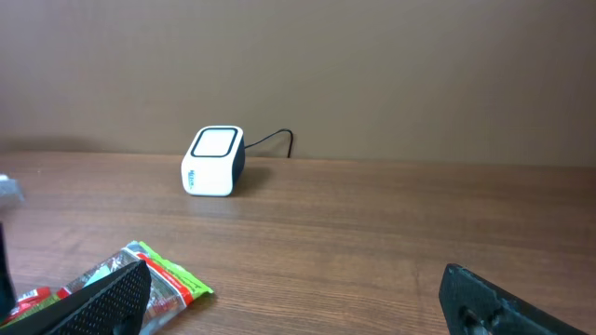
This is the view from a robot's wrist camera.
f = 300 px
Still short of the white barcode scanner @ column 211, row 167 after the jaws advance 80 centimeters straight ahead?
No
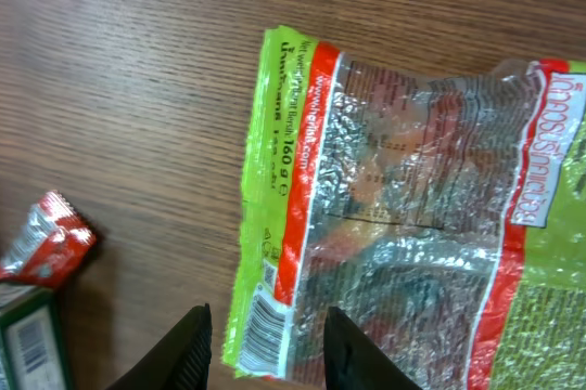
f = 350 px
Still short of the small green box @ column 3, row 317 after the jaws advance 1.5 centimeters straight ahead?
Yes
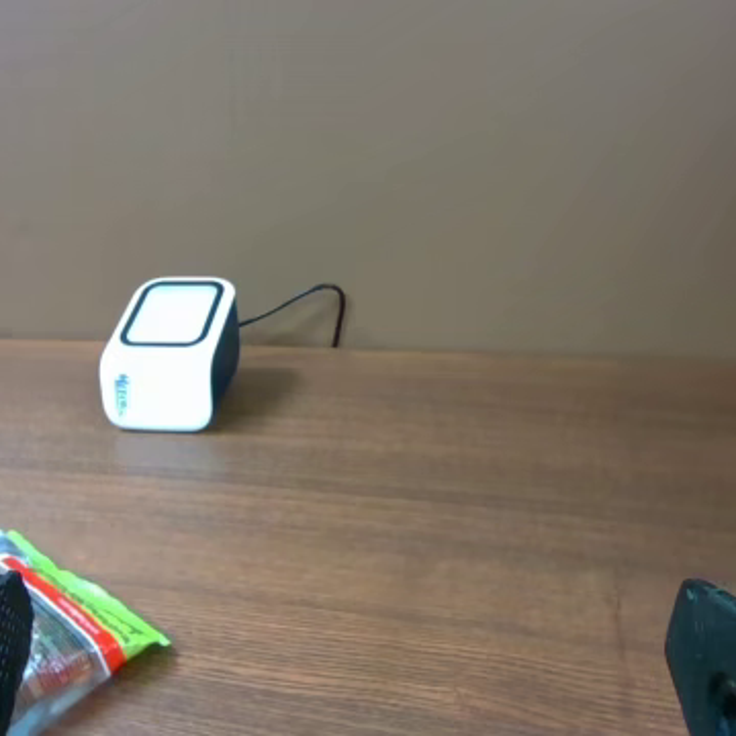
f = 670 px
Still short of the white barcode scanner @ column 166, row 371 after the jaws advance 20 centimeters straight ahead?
Yes
